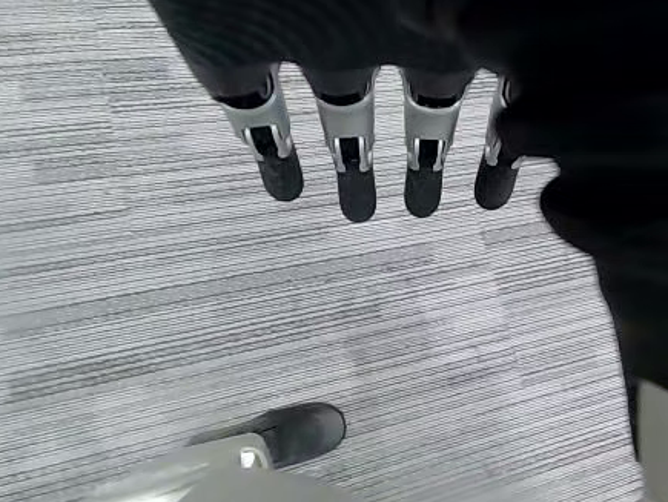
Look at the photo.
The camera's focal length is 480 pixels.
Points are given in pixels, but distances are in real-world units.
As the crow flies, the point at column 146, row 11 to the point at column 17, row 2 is 6 inches.
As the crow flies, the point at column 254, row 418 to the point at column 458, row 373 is 10 inches.
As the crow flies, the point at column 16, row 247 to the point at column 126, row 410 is 8 inches.
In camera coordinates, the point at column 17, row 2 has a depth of 25 inches.
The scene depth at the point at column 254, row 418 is 21 inches.
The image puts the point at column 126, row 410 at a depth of 21 inches.
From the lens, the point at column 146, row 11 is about 25 inches away.
